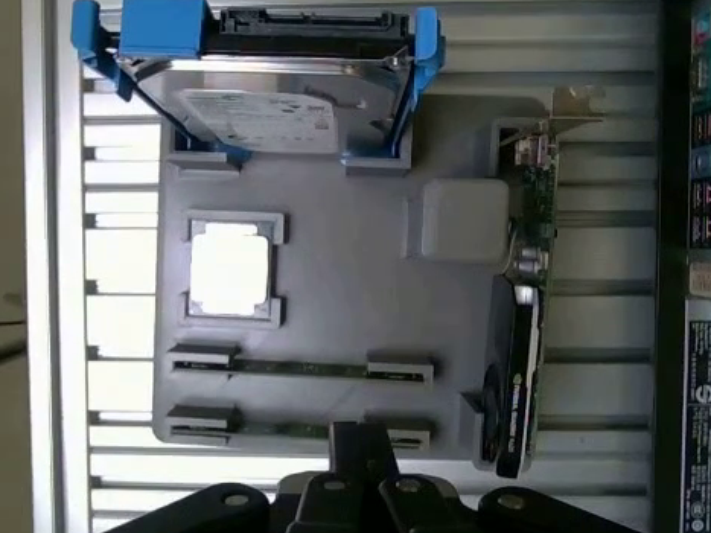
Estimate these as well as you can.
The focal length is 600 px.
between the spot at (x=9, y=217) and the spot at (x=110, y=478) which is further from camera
the spot at (x=9, y=217)
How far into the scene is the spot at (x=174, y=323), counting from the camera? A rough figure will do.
34 centimetres
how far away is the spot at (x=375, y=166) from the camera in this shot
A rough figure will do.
31 centimetres
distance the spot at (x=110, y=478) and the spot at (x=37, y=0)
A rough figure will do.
29 centimetres
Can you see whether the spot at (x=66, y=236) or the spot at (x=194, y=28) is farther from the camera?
the spot at (x=66, y=236)
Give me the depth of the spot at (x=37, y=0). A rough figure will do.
34 centimetres
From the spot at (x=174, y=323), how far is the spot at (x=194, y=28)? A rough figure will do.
20 centimetres
